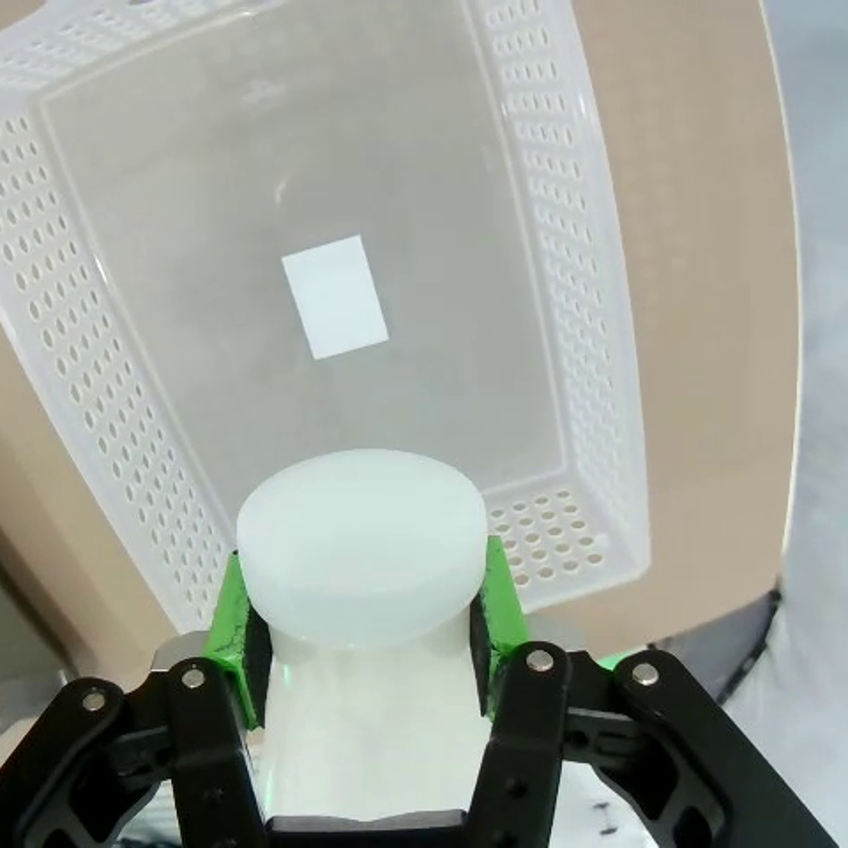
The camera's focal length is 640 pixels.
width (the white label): 4cm
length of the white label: 5cm
